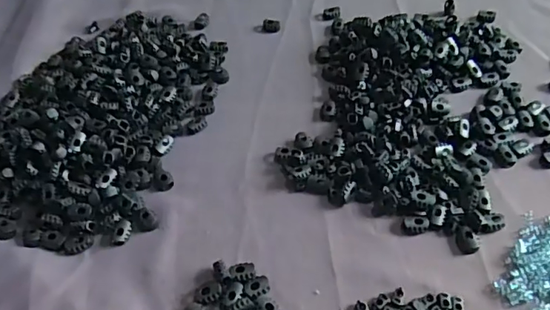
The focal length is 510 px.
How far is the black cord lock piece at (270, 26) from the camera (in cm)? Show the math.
Edges: (262, 25), (280, 25)
Real size ≈ 2.3 cm
Size in pixels = 280 - 262 = 18 px
Depth = focal length × real size / size in pixels = 510 × 2.3 / 18 = 65.2 cm
